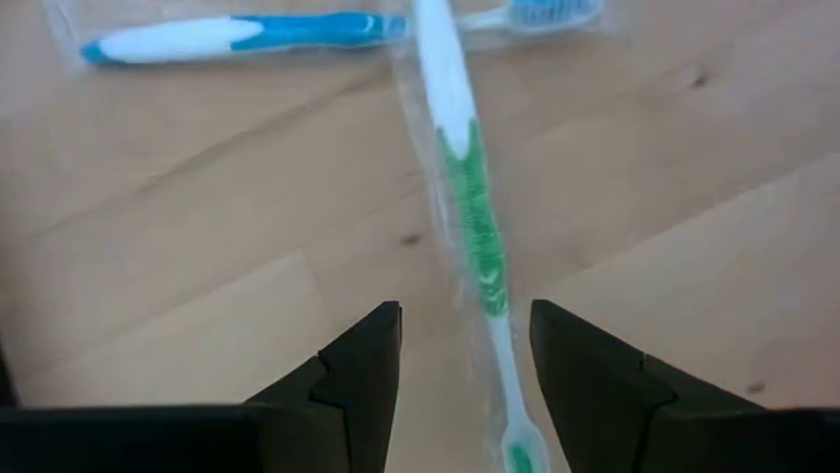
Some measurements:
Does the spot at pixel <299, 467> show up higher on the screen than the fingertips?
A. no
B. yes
A
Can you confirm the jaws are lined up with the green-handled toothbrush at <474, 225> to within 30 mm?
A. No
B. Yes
B
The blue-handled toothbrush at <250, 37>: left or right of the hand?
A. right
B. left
B
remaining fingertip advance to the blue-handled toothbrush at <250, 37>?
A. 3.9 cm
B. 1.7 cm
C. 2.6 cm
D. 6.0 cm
D
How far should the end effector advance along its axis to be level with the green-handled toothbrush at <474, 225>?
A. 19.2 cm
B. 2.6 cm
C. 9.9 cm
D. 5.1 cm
B
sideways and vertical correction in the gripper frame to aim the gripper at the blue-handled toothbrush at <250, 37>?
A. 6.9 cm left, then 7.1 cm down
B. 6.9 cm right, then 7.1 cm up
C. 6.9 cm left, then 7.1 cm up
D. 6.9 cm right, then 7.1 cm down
C
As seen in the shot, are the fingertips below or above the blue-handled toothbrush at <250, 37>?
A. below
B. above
A
